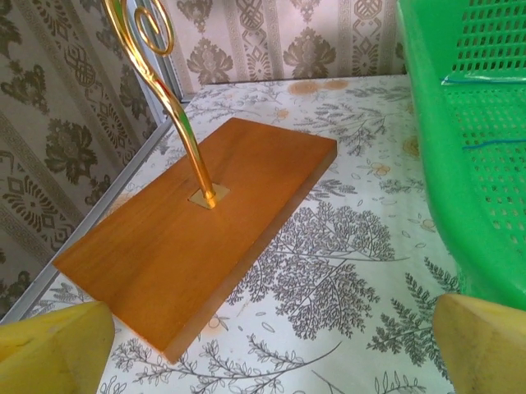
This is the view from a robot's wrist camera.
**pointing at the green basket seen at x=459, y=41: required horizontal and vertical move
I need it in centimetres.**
Right by 19.7 centimetres, then up by 7.4 centimetres.

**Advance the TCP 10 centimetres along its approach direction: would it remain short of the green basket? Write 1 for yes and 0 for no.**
1

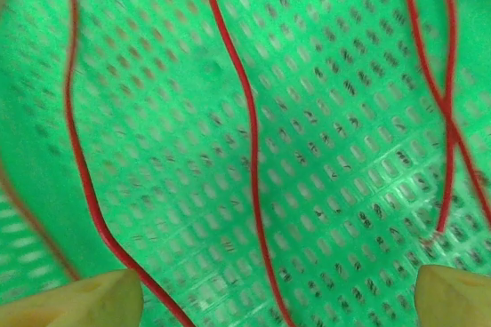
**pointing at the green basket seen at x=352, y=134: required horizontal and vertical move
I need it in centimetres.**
Right by 3.1 centimetres, then up by 1.9 centimetres.

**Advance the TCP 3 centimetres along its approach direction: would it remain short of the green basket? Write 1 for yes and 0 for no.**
1

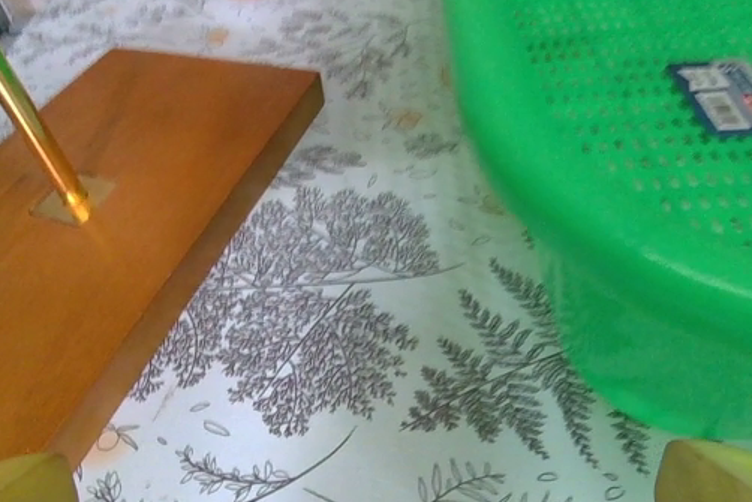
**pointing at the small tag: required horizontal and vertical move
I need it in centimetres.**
Right by 15.9 centimetres, then up by 2.9 centimetres.

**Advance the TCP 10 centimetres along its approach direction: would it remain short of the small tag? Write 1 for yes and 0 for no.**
1

